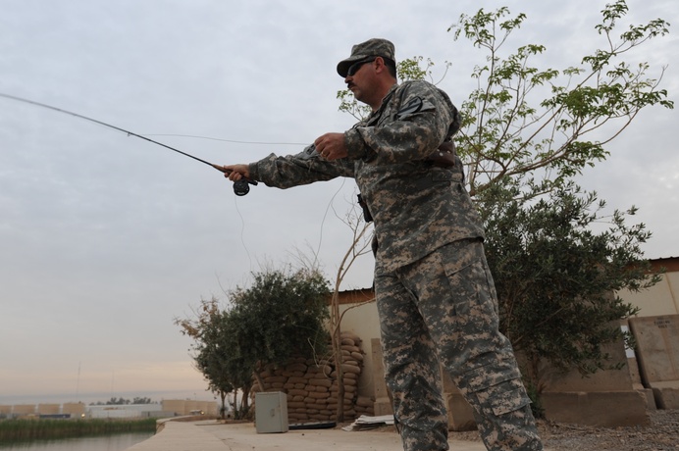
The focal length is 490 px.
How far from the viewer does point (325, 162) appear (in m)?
2.38

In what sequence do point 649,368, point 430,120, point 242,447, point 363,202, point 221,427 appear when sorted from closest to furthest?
1. point 430,120
2. point 363,202
3. point 242,447
4. point 649,368
5. point 221,427

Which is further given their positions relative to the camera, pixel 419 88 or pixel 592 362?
pixel 592 362

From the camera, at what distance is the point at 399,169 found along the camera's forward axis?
6.76 feet

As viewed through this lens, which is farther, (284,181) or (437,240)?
(284,181)

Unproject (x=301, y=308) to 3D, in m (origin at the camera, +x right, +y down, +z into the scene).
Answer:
(-0.90, 1.91, 11.18)

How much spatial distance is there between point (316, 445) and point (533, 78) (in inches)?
217

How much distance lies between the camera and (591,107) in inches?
270

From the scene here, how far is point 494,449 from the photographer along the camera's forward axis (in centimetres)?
170

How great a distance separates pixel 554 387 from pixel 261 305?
22.5 ft

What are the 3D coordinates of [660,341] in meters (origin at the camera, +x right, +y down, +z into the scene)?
(4.54, 1.68, 7.50)

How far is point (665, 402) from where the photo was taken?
6.83 metres

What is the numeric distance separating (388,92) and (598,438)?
3.57 metres

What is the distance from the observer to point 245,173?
2470mm

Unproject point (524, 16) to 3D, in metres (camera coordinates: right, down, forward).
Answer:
(2.40, -2.76, 6.94)

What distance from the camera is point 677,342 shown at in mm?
7434

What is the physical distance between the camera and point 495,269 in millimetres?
5388

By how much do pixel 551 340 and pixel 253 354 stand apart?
7.15 m

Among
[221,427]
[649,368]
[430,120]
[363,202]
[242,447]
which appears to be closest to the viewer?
[430,120]

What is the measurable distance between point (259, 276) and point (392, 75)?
939cm

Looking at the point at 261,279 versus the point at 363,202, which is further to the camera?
the point at 261,279

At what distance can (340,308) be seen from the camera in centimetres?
1295

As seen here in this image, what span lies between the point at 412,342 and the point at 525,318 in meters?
3.67
